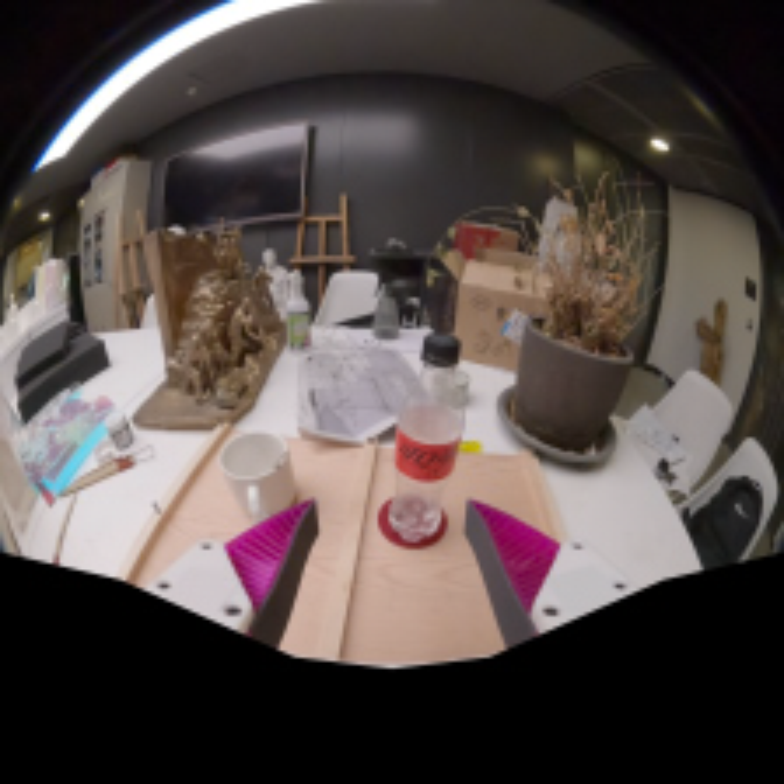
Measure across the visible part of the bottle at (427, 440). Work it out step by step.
True size ≈ 5.5 cm
Opposite edges: (396, 434), (457, 446)
Size in pixels = √((457 − 396)² + (446 − 434)²) = 62 px
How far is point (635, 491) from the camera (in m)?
0.39
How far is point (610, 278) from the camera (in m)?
0.41
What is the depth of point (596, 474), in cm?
44.4
